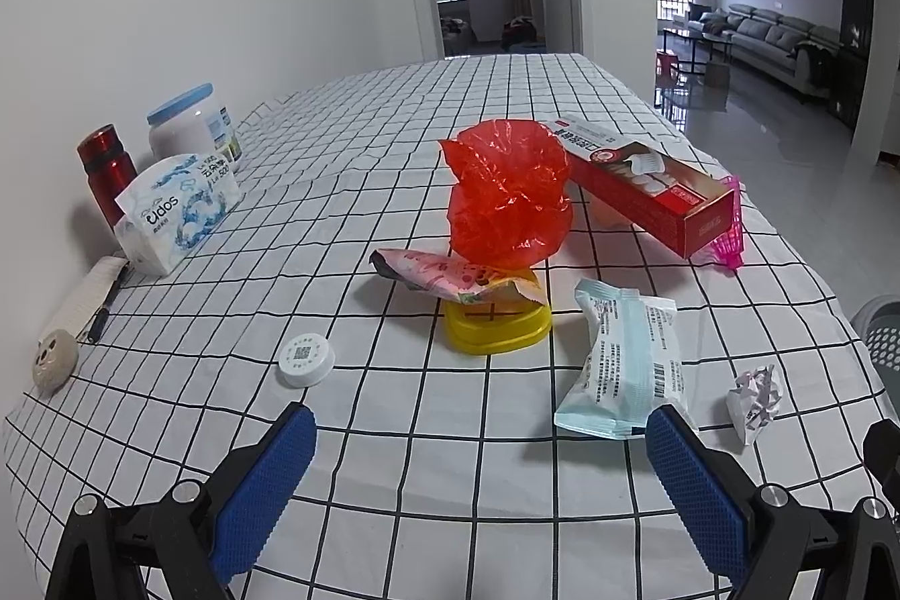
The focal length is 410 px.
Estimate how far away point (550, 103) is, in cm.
61.1
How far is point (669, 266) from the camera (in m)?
0.297
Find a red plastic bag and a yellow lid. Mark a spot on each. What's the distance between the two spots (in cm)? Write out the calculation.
Red plastic bag: at (509, 213), depth: about 24.0 cm
Yellow lid: at (490, 328), depth: about 25.0 cm
Gap in the image plane: about 7.0 cm
Depth gap = 25.0 - 24.0 = 1.0 cm
Total distance = sqrt(gap in the image plane^2 + depth gap^2) = sqrt(7.0^2 + 1.0^2) = 7.1 cm
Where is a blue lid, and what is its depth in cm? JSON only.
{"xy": [196, 94], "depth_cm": 46.0}
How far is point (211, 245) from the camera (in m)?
0.404
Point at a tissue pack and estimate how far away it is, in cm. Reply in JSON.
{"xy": [184, 194], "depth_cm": 37.6}
